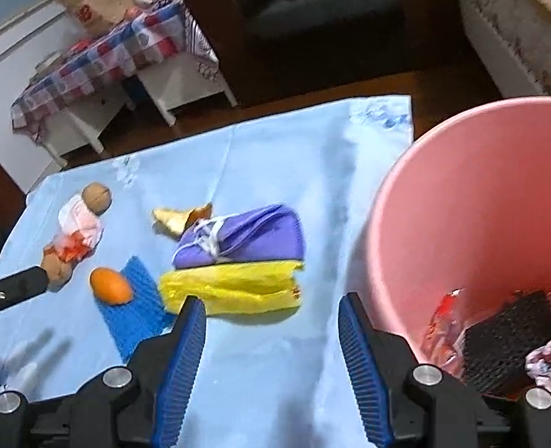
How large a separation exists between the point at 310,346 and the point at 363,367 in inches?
4.62

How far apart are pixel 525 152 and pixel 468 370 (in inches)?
7.03

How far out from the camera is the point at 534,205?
0.25m

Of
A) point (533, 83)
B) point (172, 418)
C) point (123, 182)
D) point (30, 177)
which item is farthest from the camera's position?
point (30, 177)

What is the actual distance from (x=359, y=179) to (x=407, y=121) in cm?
7.9

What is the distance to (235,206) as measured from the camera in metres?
0.32

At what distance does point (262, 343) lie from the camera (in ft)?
0.72

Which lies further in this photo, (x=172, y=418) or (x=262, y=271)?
(x=262, y=271)

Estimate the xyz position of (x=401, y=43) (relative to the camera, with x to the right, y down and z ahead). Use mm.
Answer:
(434, -613, 1161)

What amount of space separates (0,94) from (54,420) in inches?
91.84

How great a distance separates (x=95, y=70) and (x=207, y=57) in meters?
0.59

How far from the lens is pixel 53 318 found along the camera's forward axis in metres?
0.32

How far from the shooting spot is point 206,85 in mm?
1554

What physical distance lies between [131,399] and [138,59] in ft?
5.39

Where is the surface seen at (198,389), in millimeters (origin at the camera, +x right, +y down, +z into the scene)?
(-46, 100, 213)

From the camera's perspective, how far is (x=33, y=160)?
1.91m

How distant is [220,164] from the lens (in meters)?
0.36

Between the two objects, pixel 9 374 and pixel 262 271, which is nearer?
pixel 262 271

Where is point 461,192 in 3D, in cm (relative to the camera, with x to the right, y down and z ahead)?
(13.1, -2.1, 24.7)

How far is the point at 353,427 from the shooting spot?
0.16m

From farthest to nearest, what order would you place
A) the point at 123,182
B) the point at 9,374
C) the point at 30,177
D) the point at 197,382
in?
the point at 30,177
the point at 123,182
the point at 9,374
the point at 197,382

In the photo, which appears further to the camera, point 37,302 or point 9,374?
point 37,302

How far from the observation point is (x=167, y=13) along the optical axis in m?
1.28
